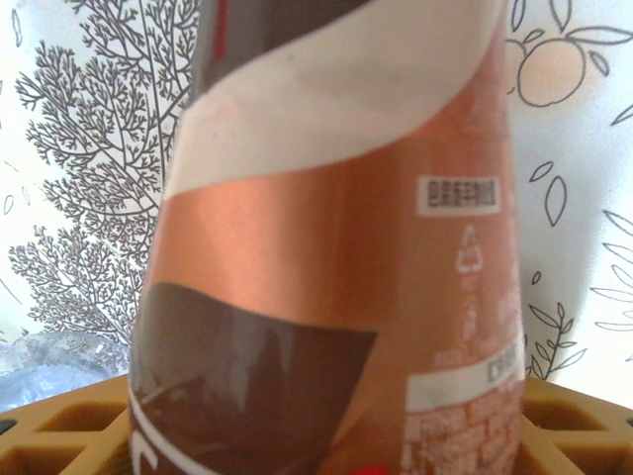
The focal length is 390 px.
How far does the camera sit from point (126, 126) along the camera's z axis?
0.300 feet

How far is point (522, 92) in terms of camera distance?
6.4cm

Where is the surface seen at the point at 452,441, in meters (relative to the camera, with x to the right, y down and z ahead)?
(0.017, 0.025, 0.048)

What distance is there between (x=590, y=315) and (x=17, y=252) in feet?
0.526

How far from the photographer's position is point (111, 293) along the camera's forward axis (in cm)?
12.0

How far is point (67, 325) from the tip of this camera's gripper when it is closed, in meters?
0.097

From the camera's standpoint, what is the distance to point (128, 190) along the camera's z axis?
10.0 centimetres

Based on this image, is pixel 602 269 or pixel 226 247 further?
pixel 602 269

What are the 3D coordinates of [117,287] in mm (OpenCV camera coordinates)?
(-61, 15, 118)

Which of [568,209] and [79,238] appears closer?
[568,209]

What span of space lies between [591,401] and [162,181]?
101mm

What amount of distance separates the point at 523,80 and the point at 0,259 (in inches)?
6.27

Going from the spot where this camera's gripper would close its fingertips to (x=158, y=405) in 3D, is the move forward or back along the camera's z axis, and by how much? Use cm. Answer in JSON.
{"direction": "back", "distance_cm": 4.2}

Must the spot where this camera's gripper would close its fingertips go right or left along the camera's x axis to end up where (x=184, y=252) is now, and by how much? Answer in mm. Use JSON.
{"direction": "left", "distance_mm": 18}

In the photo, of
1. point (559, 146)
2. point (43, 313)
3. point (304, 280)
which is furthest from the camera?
point (43, 313)

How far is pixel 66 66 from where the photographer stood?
0.293 ft

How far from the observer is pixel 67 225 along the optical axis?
112 mm

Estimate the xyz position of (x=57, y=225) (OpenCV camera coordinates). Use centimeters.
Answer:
(-7.6, -0.3, 11.4)

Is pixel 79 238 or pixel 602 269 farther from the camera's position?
pixel 79 238

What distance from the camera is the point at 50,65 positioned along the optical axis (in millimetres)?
90

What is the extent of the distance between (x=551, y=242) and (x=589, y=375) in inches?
1.31

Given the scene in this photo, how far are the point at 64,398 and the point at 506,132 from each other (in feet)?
0.298

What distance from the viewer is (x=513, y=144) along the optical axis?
6.8 cm

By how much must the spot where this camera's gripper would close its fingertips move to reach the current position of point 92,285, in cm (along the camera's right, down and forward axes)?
(-7.1, -1.9, 2.7)

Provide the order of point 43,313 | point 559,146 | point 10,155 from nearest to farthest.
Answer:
point 559,146 < point 10,155 < point 43,313

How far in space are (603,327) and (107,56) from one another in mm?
119

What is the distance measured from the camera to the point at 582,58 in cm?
6.0
